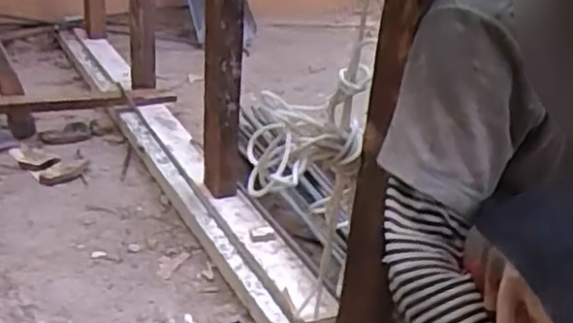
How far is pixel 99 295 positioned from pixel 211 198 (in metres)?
0.294

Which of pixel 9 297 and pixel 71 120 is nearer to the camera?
pixel 9 297

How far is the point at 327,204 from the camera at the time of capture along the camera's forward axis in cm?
101.5

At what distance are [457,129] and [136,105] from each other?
3.491ft

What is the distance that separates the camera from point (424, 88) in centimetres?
72.4

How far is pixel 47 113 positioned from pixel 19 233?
37.6 cm

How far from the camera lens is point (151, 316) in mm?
1109

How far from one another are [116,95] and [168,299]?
2.104 ft

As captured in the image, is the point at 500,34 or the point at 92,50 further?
the point at 92,50

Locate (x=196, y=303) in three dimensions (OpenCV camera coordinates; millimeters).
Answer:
(-149, 234, 1145)

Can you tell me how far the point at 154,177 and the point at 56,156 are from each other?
8.32 inches

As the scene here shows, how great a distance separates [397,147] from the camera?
2.271ft

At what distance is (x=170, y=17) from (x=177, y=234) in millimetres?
1091

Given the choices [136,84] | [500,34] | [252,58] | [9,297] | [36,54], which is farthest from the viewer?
[252,58]

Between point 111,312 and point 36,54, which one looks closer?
point 111,312

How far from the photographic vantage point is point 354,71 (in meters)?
0.876

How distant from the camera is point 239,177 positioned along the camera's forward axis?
4.408 ft

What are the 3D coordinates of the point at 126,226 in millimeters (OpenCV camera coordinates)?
(-303, 123, 1310)

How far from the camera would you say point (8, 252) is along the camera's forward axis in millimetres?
1195

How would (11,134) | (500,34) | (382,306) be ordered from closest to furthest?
1. (500,34)
2. (382,306)
3. (11,134)

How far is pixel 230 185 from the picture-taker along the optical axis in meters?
1.327

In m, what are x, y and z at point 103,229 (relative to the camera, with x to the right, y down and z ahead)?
(-0.344, 0.127, 1.294)

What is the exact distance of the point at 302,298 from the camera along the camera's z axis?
1.100 meters
